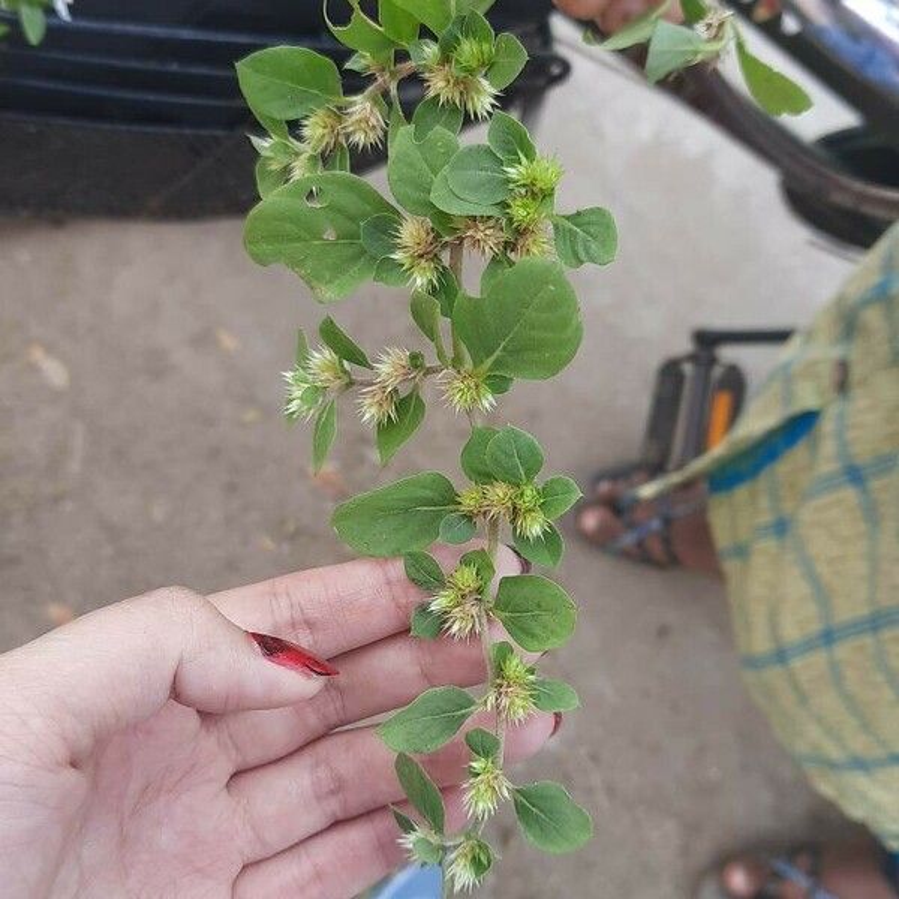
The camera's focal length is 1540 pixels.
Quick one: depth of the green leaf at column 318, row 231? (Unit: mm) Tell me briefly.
340 mm.
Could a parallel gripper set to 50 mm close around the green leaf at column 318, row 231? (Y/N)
Y
